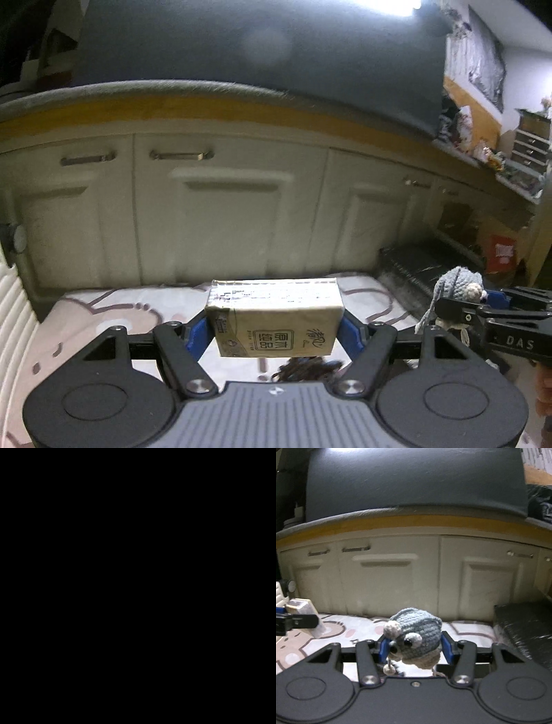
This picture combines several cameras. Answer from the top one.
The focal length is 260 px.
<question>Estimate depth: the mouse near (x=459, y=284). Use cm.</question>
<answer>17.7 cm</answer>
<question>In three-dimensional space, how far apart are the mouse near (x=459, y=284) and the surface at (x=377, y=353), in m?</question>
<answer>0.157 m</answer>
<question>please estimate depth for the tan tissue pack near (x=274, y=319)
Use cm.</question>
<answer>12.6 cm</answer>
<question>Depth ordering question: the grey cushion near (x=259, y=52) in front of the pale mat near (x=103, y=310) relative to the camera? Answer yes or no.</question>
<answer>yes</answer>
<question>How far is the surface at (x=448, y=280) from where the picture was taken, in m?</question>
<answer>0.186 m</answer>
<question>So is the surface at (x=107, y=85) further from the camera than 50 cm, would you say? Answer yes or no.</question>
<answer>no</answer>
